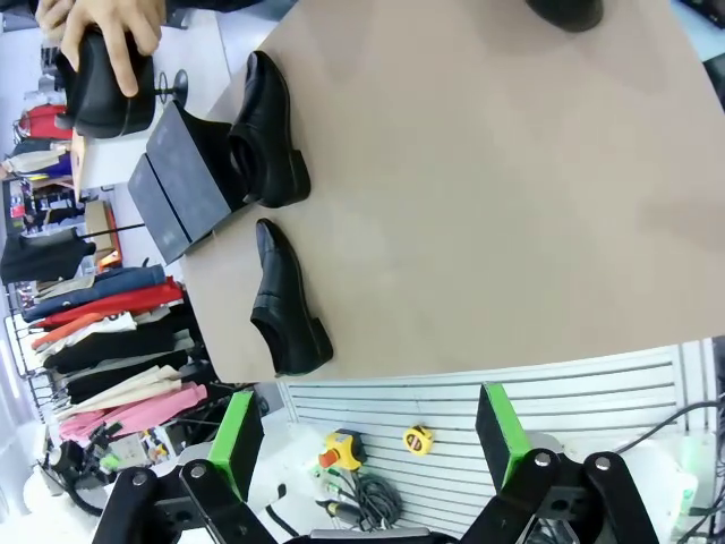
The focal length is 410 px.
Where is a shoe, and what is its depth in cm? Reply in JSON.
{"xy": [298, 340], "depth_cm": 64.3}
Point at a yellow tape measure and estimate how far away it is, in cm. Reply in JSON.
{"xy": [419, 439], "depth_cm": 75.5}
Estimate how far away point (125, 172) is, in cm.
376.9
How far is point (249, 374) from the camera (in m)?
0.942
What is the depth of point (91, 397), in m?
1.599
